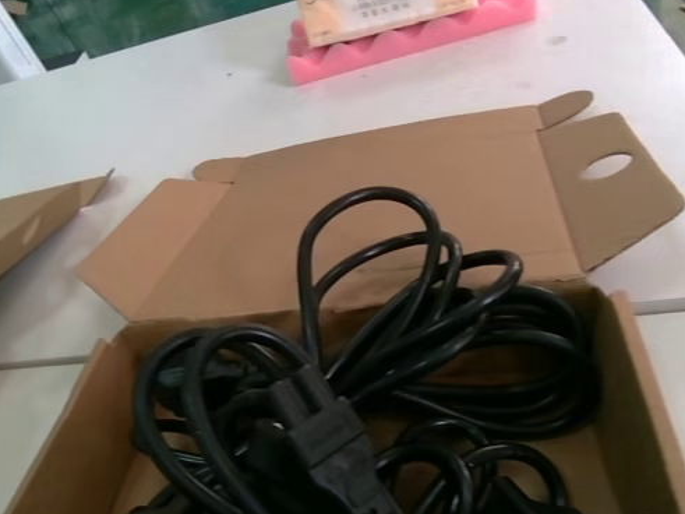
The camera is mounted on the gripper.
Measured from the camera, pixel column 254, row 52 sits behind pixel column 184, row 238 by 28 centimeters.
When pixel column 348, row 331 and pixel column 45, row 199 are compared by distance to the camera, the closer is pixel column 348, row 331.
In this photo, of pixel column 59, row 319 and pixel column 581, row 416, the one closer to the camera is pixel column 581, row 416.
The distance between the lens and pixel column 332, row 242 is 31 centimeters.
